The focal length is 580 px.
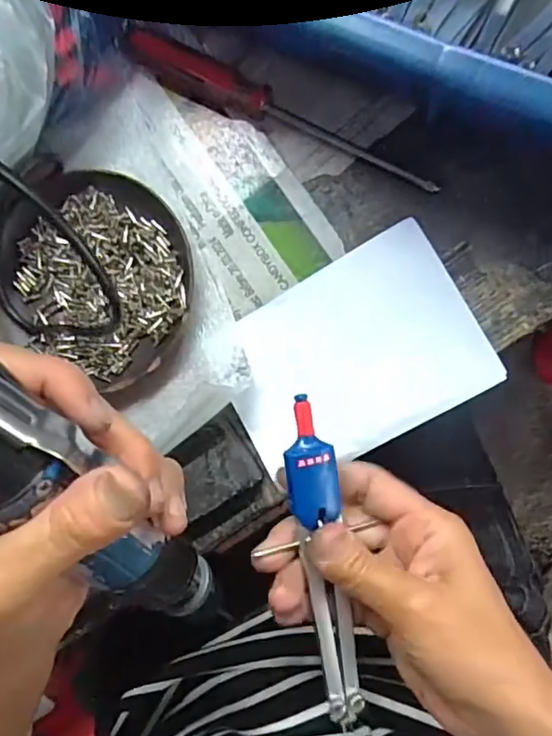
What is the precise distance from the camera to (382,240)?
0.986 feet

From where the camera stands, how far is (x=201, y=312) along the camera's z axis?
316mm

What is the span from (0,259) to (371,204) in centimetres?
20.5

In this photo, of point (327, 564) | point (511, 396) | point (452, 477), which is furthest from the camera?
point (511, 396)

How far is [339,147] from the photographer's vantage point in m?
0.307

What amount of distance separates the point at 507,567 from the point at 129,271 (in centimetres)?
33.9

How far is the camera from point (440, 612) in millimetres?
224

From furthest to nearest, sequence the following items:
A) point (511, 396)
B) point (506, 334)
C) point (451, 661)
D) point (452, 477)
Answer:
point (511, 396)
point (452, 477)
point (506, 334)
point (451, 661)

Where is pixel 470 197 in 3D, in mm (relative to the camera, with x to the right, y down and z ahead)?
(100, -87, 294)

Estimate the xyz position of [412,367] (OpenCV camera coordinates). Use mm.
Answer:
(71, 0, 300)

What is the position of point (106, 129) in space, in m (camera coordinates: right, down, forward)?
(-0.096, -0.135, 0.326)

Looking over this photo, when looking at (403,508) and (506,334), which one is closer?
(403,508)

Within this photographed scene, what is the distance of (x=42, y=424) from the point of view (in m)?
0.166

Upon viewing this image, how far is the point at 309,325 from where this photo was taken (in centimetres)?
31.0

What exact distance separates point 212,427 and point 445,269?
0.146m

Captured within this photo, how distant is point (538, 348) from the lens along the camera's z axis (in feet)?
2.758

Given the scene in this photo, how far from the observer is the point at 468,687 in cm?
21.7

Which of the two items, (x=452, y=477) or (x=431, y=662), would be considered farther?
(x=452, y=477)

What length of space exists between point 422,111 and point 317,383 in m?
0.150

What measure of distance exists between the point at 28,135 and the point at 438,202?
208 mm

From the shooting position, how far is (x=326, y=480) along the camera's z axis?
0.839ft

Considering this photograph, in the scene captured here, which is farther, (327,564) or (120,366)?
(120,366)

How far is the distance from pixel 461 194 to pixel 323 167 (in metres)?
0.073
